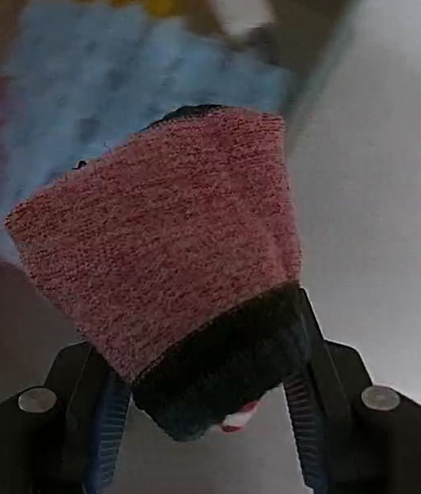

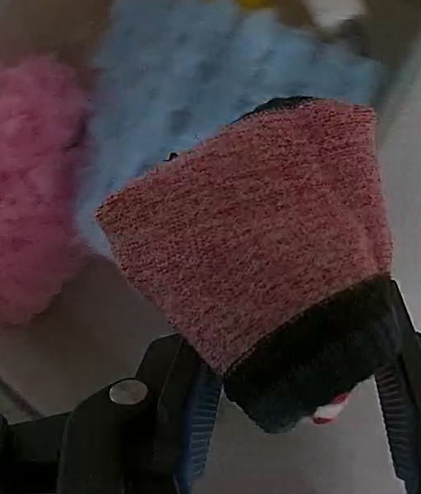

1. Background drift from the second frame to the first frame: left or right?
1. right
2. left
2. left
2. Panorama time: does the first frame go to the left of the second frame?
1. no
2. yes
1. no
